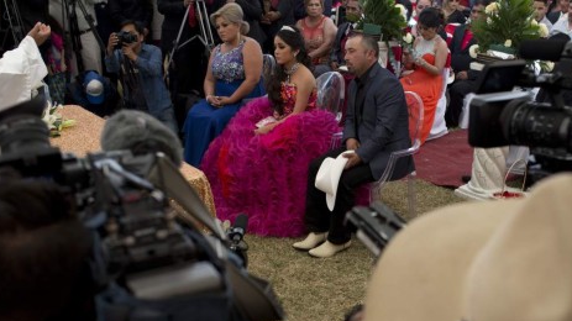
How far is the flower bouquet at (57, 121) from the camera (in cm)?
326.1
